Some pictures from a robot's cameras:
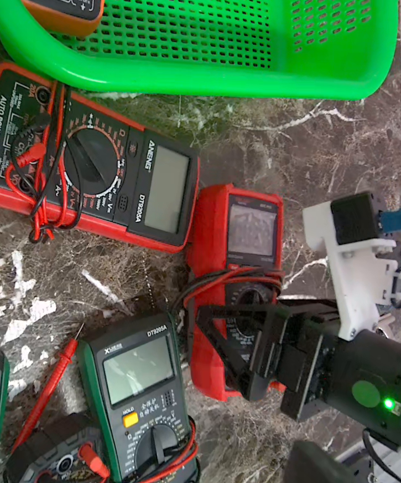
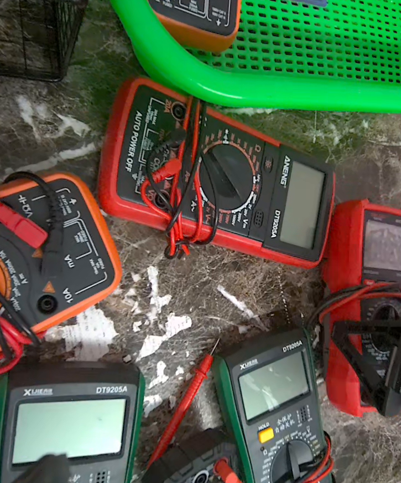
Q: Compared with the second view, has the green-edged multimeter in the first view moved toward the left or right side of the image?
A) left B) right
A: A)
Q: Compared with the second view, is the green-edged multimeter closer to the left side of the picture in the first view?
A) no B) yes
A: B)
